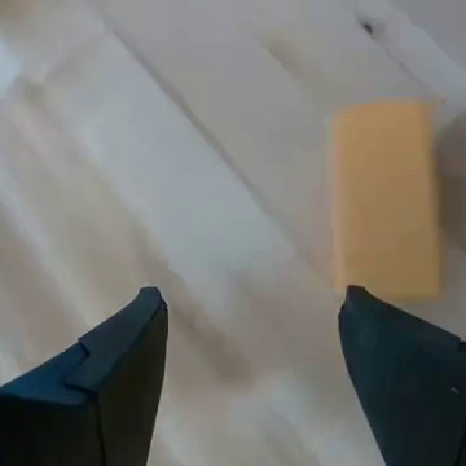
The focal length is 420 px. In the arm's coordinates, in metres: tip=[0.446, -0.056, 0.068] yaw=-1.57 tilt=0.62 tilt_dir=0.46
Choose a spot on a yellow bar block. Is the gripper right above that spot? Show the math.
Yellow bar block: pixel (386, 219)
Where the gripper would land: (282, 313)
Gap right in the image ≈ 0.037 m
Gap up in the image ≈ 0.029 m
Image right, in the arm's axes = (cos(yaw), sin(yaw)) = (cos(-1.57), sin(-1.57)) = (0.001, -1.000)
Image up, in the arm's axes = (-sin(yaw), cos(yaw)) = (1.000, 0.001)
Move = gap right × image right + gap up × image up = 0.037 × (0.001, -1.000) + 0.029 × (1.000, 0.001) = (0.029, -0.037) m
Target = tip + move = (0.446, -0.056) + (0.029, -0.037) = (0.475, -0.093) m
Distance to move = √(0.029² + (-0.037)²) = 0.047 m
Lined up (within 0.02 m)? 0.047 ≥ 0.02, so no
